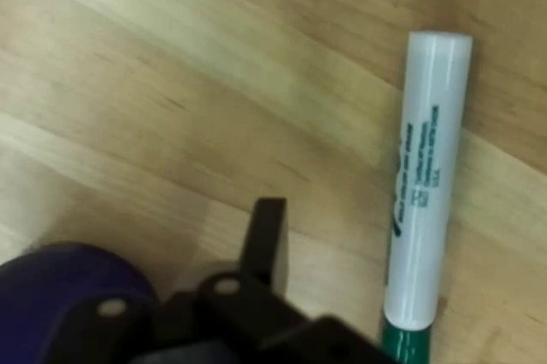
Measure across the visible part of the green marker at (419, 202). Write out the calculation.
Physical span ~ 1.7 cm
Opposite edges: (393, 199), (450, 206)
Apparent span = sqrt((450 - 393)**2 + (206 - 199)**2) = 57 px
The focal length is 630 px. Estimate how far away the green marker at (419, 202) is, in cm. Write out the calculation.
Distance from the camera = focal length * physical span / apparent span = 630 * 1.7 / 57 = 18.8 cm
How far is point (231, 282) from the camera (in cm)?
11.4
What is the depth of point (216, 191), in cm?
20.9
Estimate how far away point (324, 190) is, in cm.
20.8
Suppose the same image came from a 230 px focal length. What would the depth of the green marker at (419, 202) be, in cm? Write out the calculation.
Distance from the camera = focal length * physical span / apparent span = 230 * 1.7 / 57 = 6.9 cm
